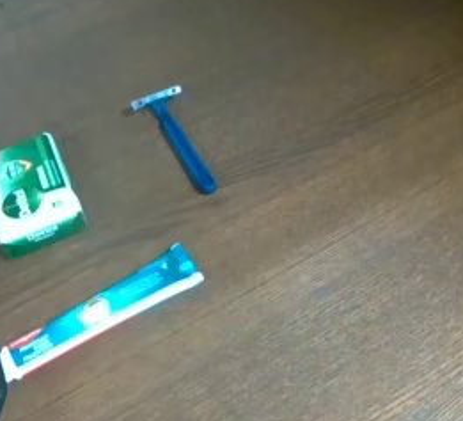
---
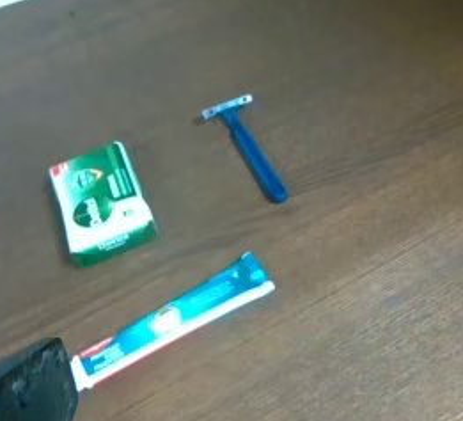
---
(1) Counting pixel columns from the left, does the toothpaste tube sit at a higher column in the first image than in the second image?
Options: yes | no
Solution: no
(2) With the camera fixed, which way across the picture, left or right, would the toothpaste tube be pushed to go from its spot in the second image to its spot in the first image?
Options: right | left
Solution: left
